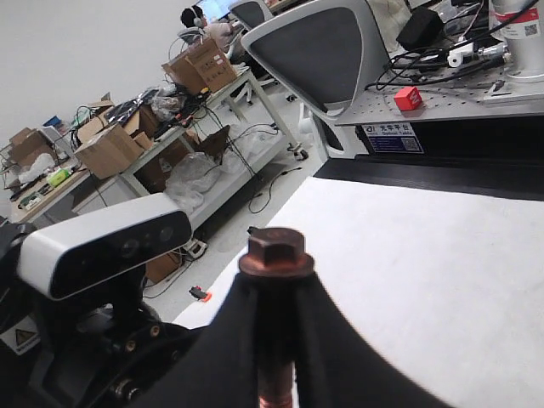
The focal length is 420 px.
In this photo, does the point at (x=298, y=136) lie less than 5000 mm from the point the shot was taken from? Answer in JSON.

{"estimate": true}

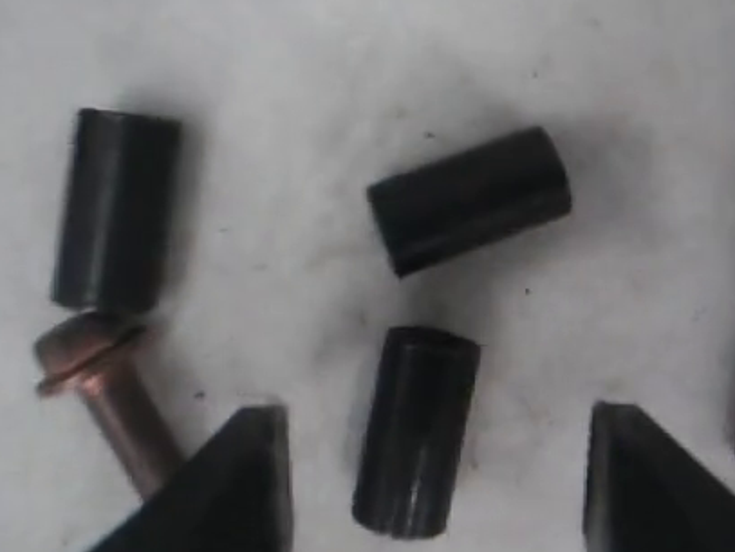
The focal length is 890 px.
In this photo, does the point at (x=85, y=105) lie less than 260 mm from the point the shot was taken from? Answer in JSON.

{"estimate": true}

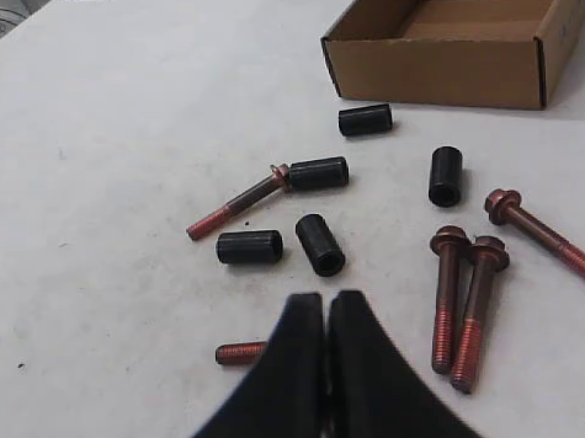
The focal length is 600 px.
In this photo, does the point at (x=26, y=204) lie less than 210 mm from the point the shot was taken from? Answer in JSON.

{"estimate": false}

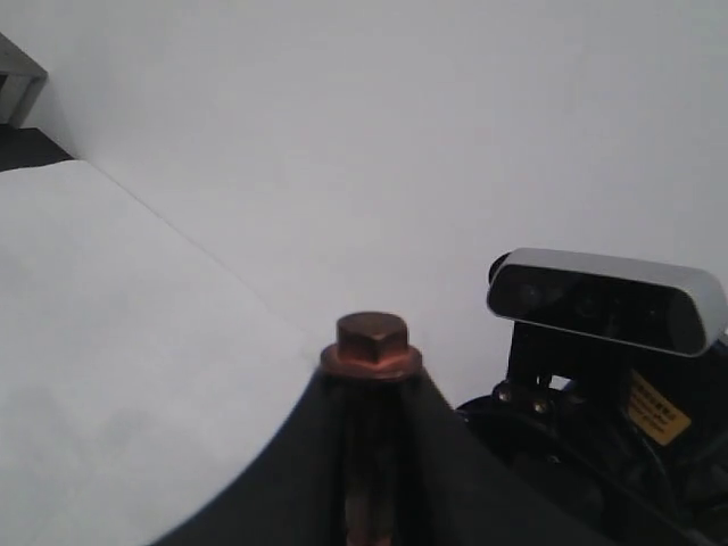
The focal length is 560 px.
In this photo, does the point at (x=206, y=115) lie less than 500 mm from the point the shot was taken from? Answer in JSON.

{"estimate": false}

